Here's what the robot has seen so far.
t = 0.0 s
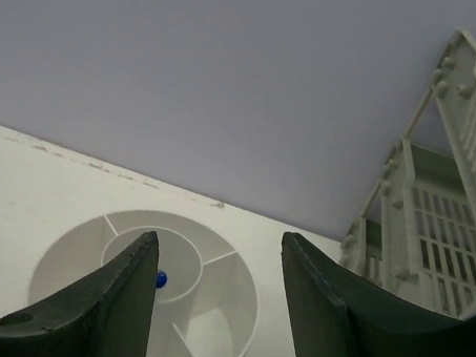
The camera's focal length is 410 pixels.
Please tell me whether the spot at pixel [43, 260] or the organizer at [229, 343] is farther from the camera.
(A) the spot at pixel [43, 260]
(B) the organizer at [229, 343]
B
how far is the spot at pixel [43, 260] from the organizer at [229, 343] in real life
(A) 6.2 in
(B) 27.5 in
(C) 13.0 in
A
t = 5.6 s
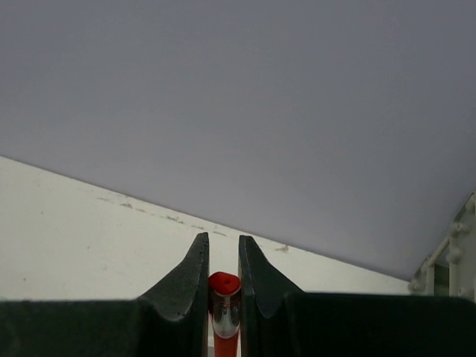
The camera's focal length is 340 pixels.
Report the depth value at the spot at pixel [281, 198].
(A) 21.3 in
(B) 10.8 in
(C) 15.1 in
C
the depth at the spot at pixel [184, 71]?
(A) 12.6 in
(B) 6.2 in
A
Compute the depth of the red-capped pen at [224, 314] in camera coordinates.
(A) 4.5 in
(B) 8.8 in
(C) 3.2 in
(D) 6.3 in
A
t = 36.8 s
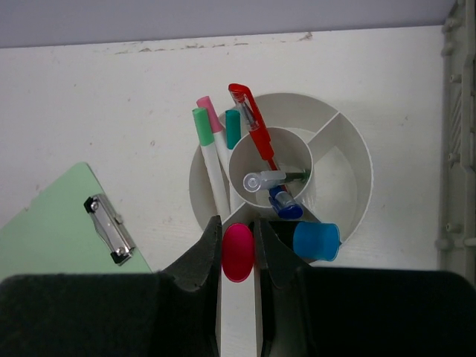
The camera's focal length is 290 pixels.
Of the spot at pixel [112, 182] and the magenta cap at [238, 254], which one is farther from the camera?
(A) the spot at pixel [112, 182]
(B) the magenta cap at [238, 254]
A
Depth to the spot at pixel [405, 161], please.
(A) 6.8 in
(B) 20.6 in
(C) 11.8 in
C
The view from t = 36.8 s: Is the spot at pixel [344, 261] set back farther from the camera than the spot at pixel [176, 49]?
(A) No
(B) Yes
A
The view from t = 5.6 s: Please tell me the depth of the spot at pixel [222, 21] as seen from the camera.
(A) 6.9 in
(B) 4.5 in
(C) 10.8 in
C
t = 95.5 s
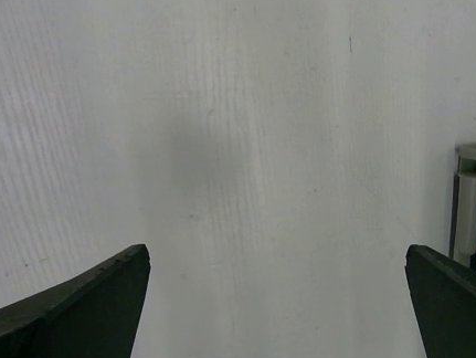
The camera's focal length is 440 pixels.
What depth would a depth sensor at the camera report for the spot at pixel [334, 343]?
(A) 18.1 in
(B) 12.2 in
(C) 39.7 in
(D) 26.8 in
B
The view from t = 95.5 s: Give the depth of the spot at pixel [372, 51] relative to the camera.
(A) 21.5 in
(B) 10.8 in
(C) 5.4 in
B
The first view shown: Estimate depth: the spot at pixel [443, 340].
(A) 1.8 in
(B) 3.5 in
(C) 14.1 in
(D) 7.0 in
A
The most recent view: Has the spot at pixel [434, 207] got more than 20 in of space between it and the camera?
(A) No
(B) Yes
A
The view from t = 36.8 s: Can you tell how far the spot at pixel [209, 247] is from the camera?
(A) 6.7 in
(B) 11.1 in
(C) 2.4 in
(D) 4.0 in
D
